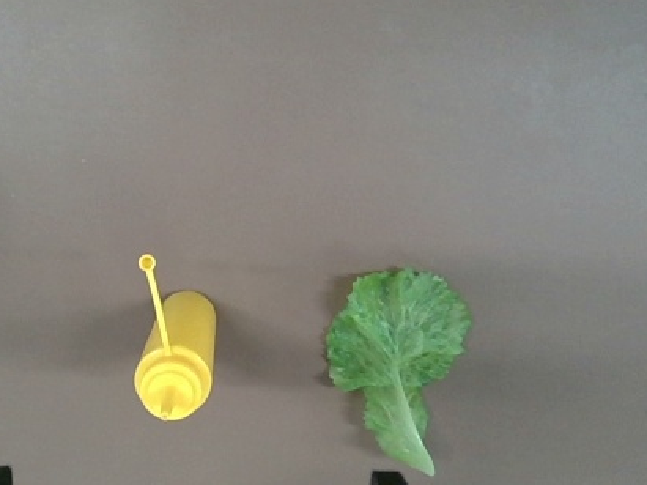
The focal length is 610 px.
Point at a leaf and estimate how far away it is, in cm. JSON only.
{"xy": [397, 351], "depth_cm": 50.0}
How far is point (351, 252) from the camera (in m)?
0.50
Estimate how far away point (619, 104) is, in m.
0.48
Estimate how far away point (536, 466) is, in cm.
54.7
